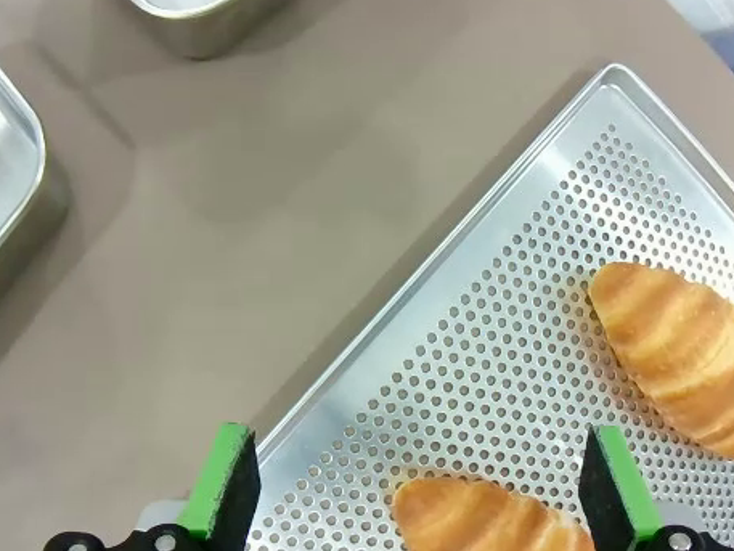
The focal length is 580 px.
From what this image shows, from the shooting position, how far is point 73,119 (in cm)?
25.9

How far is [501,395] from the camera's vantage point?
26.7cm

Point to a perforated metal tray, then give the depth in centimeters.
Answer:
(516, 341), 27.1 centimeters

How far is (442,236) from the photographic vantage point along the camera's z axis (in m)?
0.275

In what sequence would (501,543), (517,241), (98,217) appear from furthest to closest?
1. (517,241)
2. (98,217)
3. (501,543)

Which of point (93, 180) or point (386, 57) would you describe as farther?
point (386, 57)

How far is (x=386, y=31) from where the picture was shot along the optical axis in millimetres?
285

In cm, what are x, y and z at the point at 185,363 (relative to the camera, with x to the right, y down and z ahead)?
(-8.2, 3.9, 25.2)

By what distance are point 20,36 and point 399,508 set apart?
30.7 cm

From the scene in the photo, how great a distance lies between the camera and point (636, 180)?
291mm

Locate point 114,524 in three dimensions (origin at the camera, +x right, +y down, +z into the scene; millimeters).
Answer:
(-119, 115, 237)

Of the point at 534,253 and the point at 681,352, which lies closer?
the point at 681,352

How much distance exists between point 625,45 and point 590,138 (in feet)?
0.242

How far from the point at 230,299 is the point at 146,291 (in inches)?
1.55

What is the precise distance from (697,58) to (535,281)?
194mm

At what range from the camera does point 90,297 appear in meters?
0.250

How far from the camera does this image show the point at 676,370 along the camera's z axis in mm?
238

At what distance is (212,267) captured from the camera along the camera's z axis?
259mm
